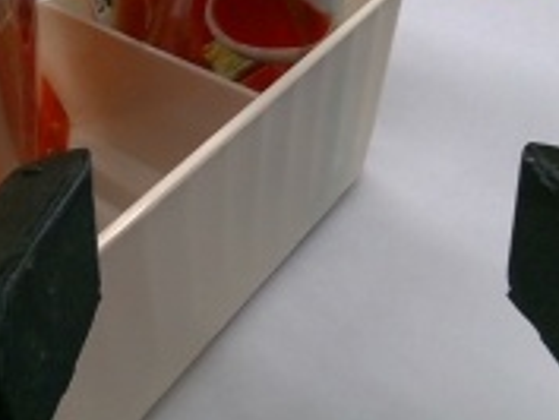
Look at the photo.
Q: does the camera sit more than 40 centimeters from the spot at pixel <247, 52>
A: No.
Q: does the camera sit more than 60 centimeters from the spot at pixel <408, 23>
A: No.
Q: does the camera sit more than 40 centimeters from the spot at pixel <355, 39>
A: No.
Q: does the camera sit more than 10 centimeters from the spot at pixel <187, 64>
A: Yes.
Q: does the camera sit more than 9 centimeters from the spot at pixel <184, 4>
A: Yes.
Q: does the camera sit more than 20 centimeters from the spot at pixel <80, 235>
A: No.
